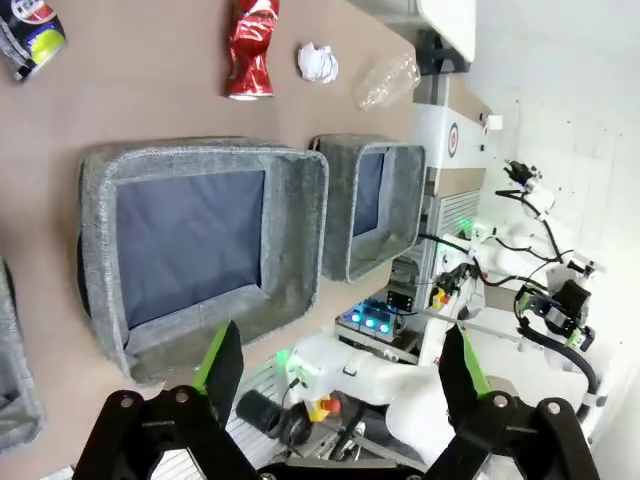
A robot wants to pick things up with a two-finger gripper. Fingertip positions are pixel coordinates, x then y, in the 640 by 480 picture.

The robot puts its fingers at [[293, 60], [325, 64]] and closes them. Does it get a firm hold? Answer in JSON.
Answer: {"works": true}

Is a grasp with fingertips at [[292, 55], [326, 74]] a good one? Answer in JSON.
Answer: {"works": true}

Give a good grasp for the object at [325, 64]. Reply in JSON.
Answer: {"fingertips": [[316, 38], [318, 92]]}

